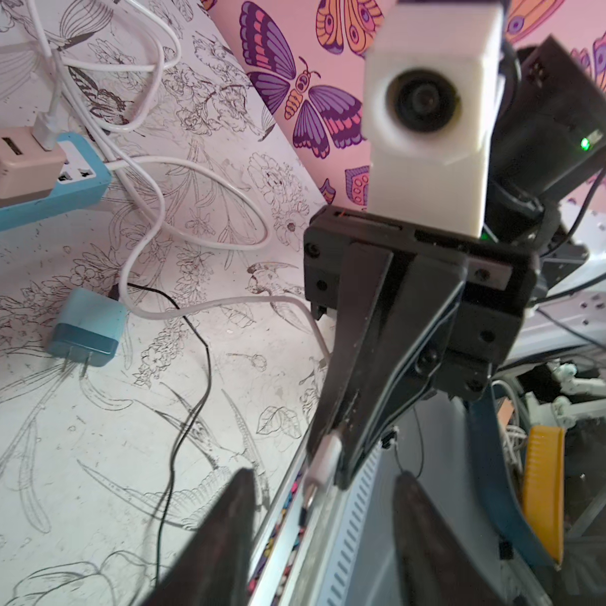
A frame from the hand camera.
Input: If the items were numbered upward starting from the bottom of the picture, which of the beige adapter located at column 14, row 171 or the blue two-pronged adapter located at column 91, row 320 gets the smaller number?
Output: the blue two-pronged adapter
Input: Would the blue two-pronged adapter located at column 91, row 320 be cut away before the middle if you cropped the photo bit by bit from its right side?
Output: no
